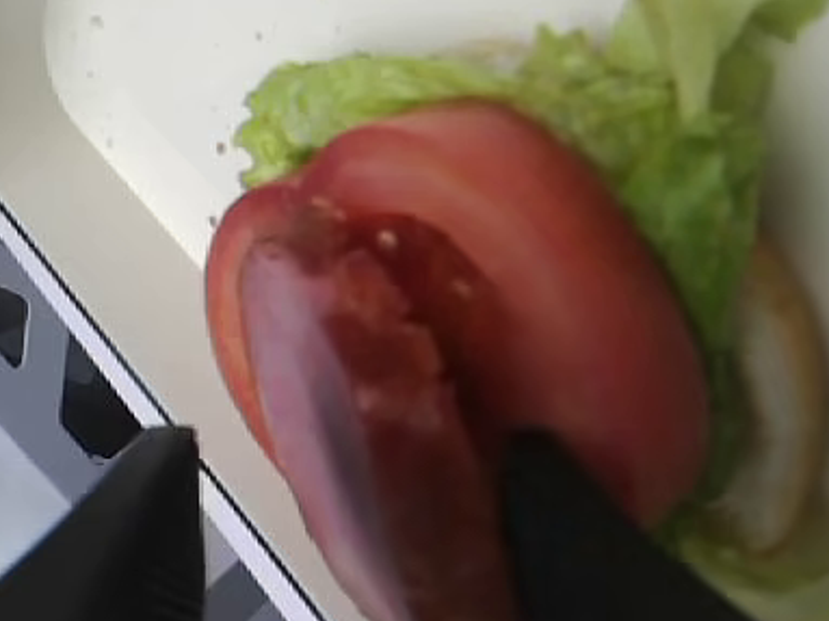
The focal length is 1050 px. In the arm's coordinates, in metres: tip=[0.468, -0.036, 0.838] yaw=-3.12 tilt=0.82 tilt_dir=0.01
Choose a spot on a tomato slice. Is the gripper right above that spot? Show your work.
Tomato slice: pixel (563, 273)
Spot straight below the gripper: (642, 344)
Gap right in the image ≈ 0.011 m (measured parallel to the ground, though from here the point appears left of the landing spot)
Gap up in the image ≈ 0.026 m
Image right, in the arm's axes = (cos(yaw), sin(yaw)) = (cos(-3.12), sin(-3.12)) = (-1.000, -0.022)
Image up, in the arm's axes = (-sin(yaw), cos(yaw)) = (0.022, -1.000)
Move = gap right × image right + gap up × image up = 0.011 × (-1.000, -0.022) + 0.026 × (0.022, -1.000) = (-0.010, -0.026) m
Target = tip + move = (0.468, -0.036) + (-0.010, -0.026) = (0.458, -0.062) m
Length of the move = √((-0.010)² + (-0.026)²) = 0.028 m
Lined up (within 0.02 m)? 0.028 ≥ 0.02, so no
